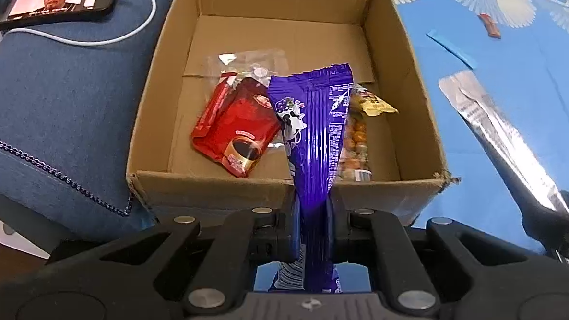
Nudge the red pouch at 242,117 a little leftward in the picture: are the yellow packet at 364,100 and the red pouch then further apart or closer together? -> Further apart.
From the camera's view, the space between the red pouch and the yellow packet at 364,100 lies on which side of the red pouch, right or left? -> Right.
